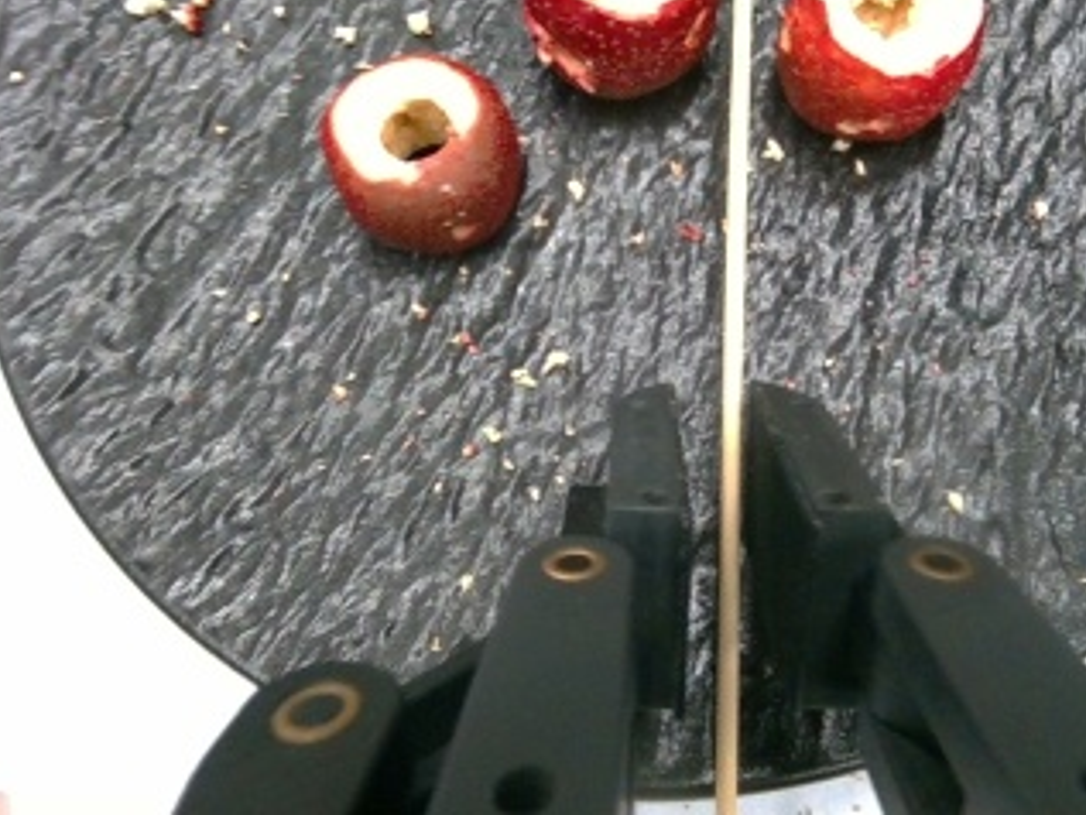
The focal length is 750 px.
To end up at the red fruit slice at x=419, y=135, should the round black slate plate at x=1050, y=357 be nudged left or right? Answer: left
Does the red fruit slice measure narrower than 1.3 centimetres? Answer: no
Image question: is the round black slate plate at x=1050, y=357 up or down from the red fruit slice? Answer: down
